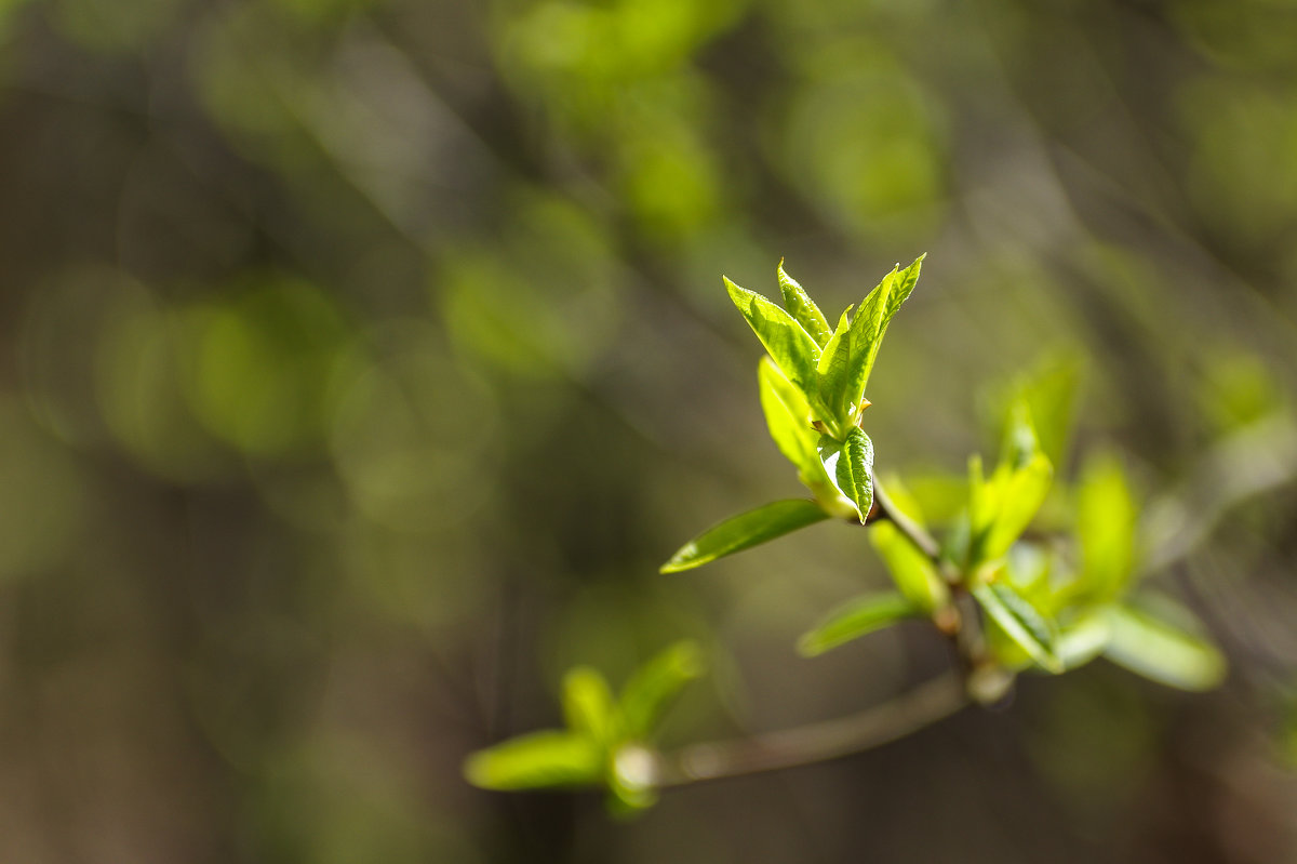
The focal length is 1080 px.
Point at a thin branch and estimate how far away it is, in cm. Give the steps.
Location: (813, 739)
Edges: (655, 780), (966, 696)
Size in pixels = √((966 − 655)² + (780 − 696)²) = 322 px
True size ≈ 4.7 cm
Distance from the camera = focal length × true size ÷ size in pixels = 1080 × 4.7 ÷ 322 = 15.8 cm
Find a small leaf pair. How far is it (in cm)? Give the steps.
Location: (594, 734)
Edges: (482, 786), (700, 673)
Size in pixels = √((700 − 482)² + (786 − 673)²) = 246 px
True size ≈ 3.5 cm
Distance from the camera = focal length × true size ÷ size in pixels = 1080 × 3.5 ÷ 246 = 15.4 cm
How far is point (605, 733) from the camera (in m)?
0.15
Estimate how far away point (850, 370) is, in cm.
10.4
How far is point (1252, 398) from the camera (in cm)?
21.7
